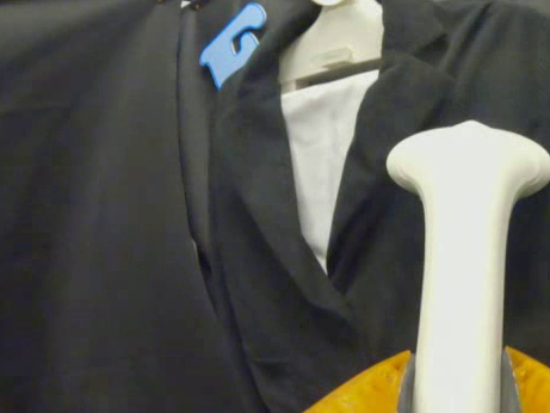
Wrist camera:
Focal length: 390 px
Q1. Please tell me the depth of the garment steamer at (464, 290) as seen from the camera.
Options: 12 cm | 5 cm
A1. 12 cm

Q2. What is the direct line distance between the spot at (168, 39) and the black jacket at (383, 195)?
Options: 108 cm | 221 cm
A2. 108 cm

Q3. Determine the distance from the white panel at (321, 147) to the cream mannequin torso at (338, 34).
Options: 13 cm | 28 cm | 6 cm
A3. 13 cm

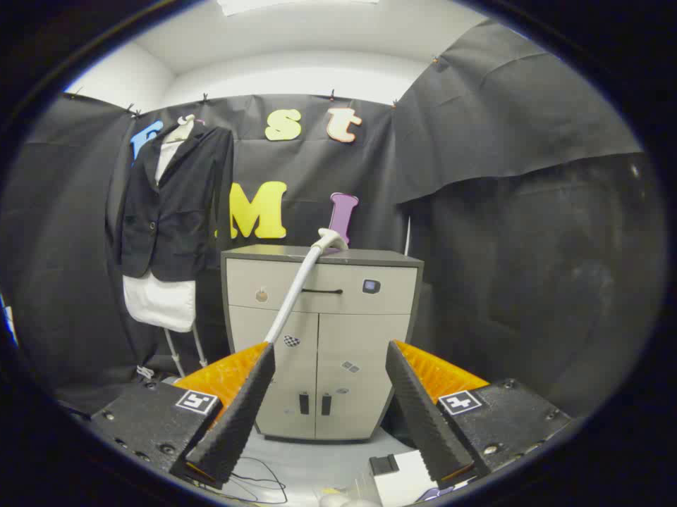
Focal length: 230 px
Q4. Please tell me the depth of the grey cabinet at (322, 338) as seen from the camera.
Options: 92 cm | 55 cm | 154 cm
A4. 55 cm

Q5. What is the direct line distance between the white shirt at (159, 301) and the black jacket at (177, 204)?
Options: 7 cm | 35 cm | 12 cm | 21 cm
A5. 35 cm

Q6. Determine the distance from the spot at (493, 124) to the spot at (189, 174).
Options: 158 cm | 95 cm
A6. 95 cm

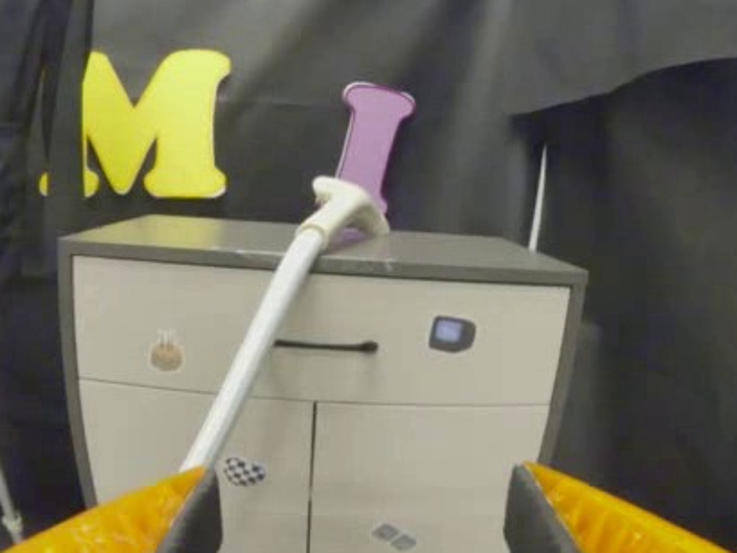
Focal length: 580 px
Q7. Please tell me the depth of the spot at (480, 67) as seen from the camera.
Options: 50 cm | 107 cm | 229 cm | 491 cm
A7. 107 cm

Q8. What is the direct line distance between the spot at (662, 141) and the grey cabinet at (316, 458)?
Options: 107 cm | 278 cm | 66 cm | 172 cm
A8. 66 cm

Q9. Determine the distance from the spot at (107, 317) to the spot at (480, 67).
Options: 131 cm | 90 cm | 192 cm
A9. 90 cm

